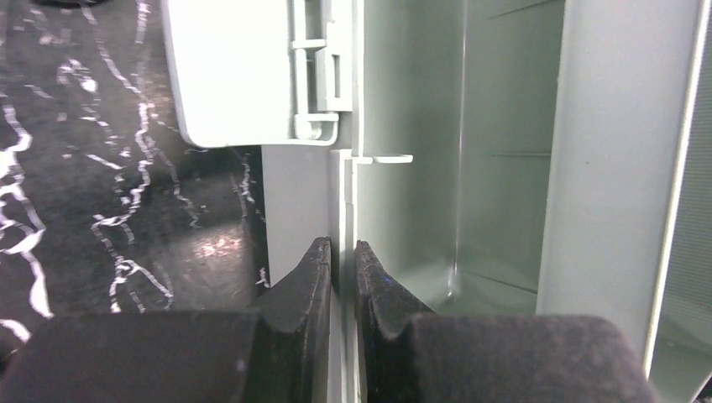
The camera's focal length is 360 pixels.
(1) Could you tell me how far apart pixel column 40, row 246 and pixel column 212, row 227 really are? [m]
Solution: Approximately 0.095 m
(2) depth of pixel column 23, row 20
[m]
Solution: Approximately 0.192 m
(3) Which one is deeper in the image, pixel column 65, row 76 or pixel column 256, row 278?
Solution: Pixel column 256, row 278
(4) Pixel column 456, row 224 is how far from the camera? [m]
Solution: Approximately 0.304 m
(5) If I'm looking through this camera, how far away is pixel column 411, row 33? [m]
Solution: Approximately 0.246 m
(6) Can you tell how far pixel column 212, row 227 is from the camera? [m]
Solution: Approximately 0.248 m
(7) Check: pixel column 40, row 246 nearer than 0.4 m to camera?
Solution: Yep
